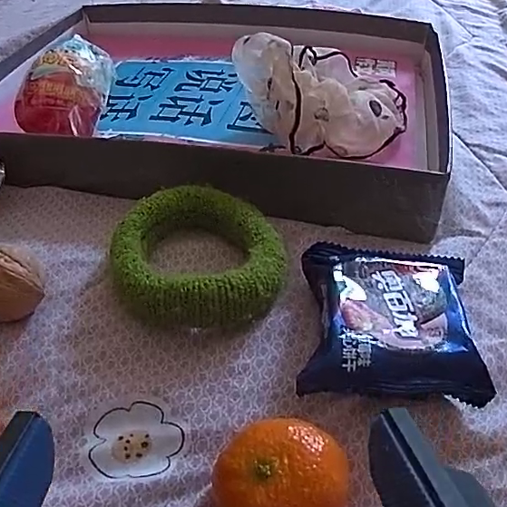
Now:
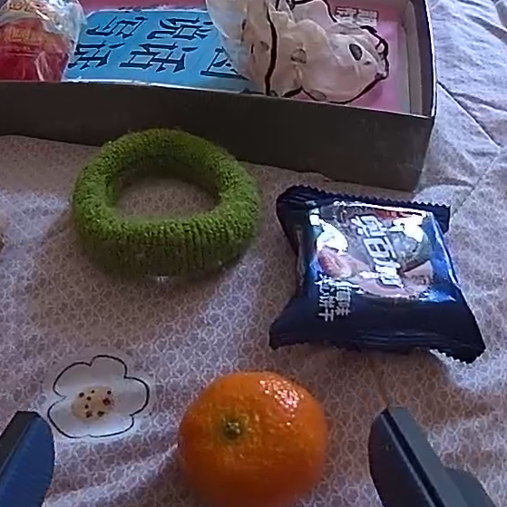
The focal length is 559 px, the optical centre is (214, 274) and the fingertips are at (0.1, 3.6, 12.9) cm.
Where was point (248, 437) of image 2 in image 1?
[278, 478]
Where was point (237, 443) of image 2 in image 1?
[267, 483]
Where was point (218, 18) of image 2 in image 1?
[242, 72]
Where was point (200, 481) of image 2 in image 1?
out of view
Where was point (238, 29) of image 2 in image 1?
[263, 86]
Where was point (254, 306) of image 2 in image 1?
[282, 355]
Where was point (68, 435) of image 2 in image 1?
[108, 475]
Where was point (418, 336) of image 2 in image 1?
[433, 383]
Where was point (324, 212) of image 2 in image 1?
[346, 268]
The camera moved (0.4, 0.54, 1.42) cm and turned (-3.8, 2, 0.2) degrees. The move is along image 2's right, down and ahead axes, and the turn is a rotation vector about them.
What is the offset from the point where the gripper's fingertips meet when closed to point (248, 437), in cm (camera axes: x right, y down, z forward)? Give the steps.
Match in image 1: (278, 478)
Lens distortion: too large to triangulate
Depth by eye ≈ 13.5 cm
Right of the camera ≈ 0.8 cm
Down from the camera ≈ 4.1 cm
Offset = (right, down, depth) - fingertips = (0.8, 4.1, 13.5) - (0.1, 3.6, 12.9) = (0.7, 0.5, 0.6) cm
If I closed now, would that point be between the fingertips? yes
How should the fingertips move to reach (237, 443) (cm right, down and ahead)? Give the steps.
Match in image 1: (267, 483)
Lens distortion: too large to triangulate
Depth by eye ≈ 13.5 cm
Right of the camera = (x - centre x) × depth / focal length = (237 - 214) × 13.5 / 559 = 0.6 cm
Down from the camera = (y - centre y) × depth / focal length = (443 - 274) × 13.5 / 559 = 4.1 cm
Offset = (right, down, depth) - fingertips = (0.6, 4.1, 13.5) - (0.1, 3.6, 12.9) = (0.5, 0.5, 0.6) cm
If I closed now, would that point be between the fingertips? yes
